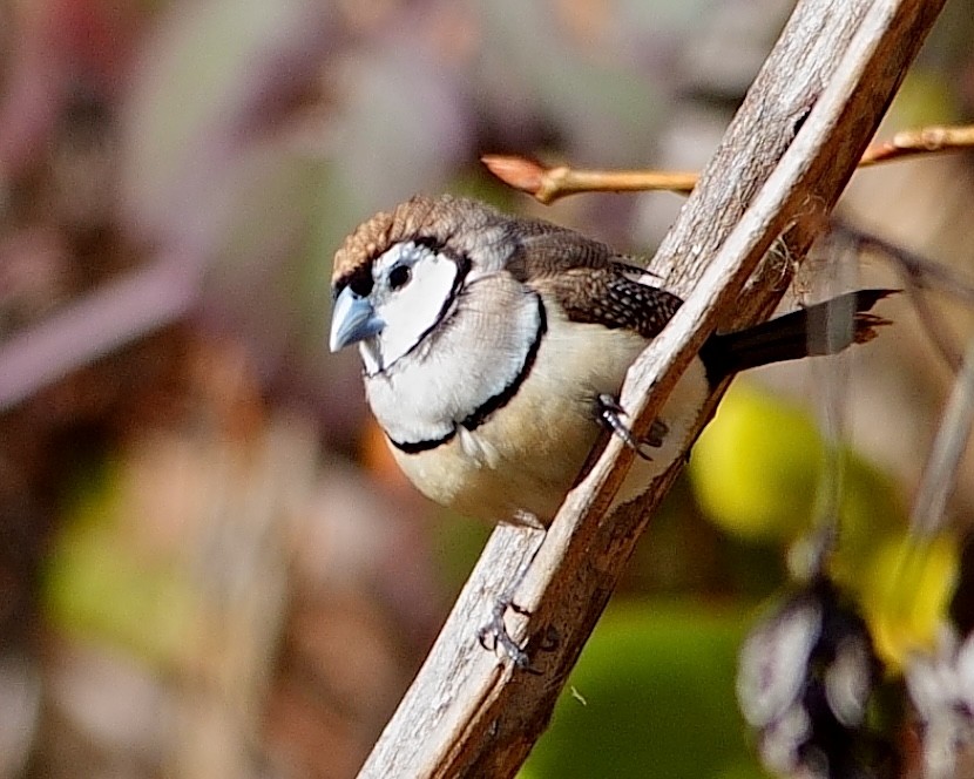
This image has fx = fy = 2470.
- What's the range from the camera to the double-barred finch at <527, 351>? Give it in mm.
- In this image, the depth of the double-barred finch at <527, 351> is roughly 386 mm.
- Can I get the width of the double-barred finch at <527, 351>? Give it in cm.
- For the double-barred finch at <527, 351>, the width is 5 cm.
